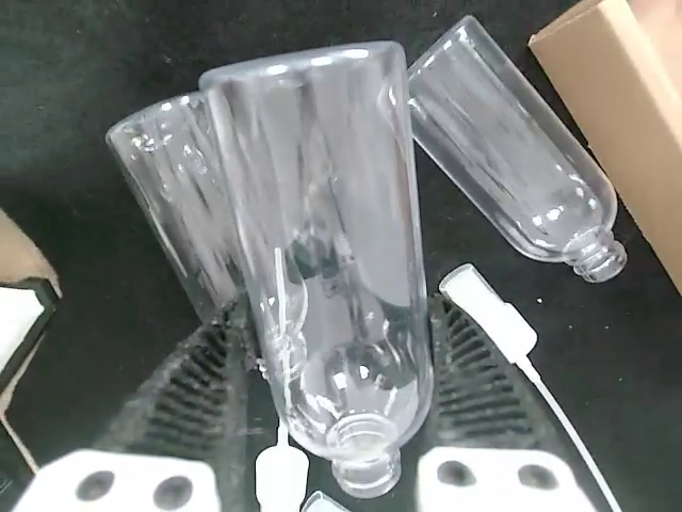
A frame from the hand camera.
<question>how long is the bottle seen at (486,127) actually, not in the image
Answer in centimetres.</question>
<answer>11.5</answer>
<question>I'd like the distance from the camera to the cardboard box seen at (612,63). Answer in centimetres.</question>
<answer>16.0</answer>
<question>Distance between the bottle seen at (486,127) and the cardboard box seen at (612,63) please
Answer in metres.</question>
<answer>0.043</answer>
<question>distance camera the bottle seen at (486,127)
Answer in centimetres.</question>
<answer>17.6</answer>
